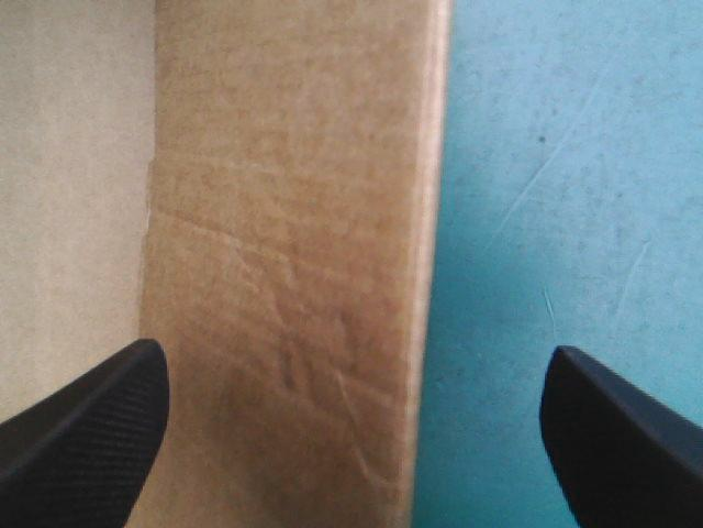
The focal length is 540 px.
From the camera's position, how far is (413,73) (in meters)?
0.08

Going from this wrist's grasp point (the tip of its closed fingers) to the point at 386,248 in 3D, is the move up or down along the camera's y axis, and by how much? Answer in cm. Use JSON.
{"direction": "up", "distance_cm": 3.1}

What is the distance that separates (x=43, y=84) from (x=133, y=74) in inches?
1.44

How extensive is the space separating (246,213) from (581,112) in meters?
0.12

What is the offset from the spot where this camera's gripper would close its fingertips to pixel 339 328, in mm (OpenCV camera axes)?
(-3, -16, -26)

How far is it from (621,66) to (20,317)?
23.8 centimetres

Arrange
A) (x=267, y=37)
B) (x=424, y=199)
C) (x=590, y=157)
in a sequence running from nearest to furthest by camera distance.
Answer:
1. (x=424, y=199)
2. (x=267, y=37)
3. (x=590, y=157)

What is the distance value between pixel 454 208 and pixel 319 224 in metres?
0.10

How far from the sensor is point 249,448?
119 millimetres

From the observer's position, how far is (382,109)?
0.288 ft

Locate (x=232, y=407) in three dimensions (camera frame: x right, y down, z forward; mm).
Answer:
(-27, 39, 125)

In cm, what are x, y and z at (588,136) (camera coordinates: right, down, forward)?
(7.8, -3.3, 17.9)

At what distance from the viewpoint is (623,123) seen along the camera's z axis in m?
0.18

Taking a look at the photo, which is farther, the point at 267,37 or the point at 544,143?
the point at 544,143

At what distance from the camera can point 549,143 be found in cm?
18.1

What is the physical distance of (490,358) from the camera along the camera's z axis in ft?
0.63

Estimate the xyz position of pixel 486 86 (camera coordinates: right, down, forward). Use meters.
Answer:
(0.045, -0.051, 0.182)

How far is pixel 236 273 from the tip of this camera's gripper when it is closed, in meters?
0.04

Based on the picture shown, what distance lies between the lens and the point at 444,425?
0.20m

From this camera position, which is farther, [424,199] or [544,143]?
[544,143]

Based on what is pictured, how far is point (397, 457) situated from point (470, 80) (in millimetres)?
135

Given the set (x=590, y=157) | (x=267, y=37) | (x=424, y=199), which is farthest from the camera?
(x=590, y=157)

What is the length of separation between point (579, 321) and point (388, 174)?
0.13 metres

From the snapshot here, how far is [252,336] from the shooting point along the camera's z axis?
11.9 centimetres

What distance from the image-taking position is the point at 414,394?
0.281 ft

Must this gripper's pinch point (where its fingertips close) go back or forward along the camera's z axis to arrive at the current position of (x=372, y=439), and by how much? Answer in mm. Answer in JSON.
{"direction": "back", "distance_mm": 32}

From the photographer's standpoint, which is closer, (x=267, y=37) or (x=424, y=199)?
(x=424, y=199)
